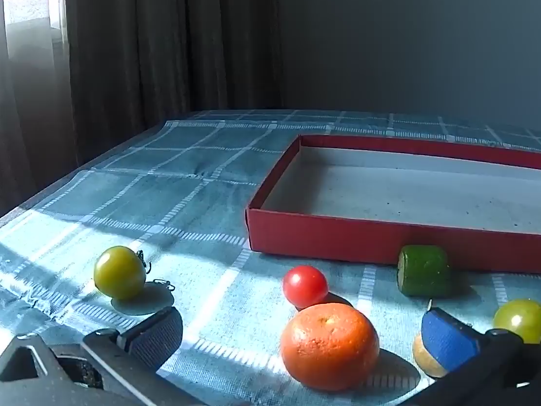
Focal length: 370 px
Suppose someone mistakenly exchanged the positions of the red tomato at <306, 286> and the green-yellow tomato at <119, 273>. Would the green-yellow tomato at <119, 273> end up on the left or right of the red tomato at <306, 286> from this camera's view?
right
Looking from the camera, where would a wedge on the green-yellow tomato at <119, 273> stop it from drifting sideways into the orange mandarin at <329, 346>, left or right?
right
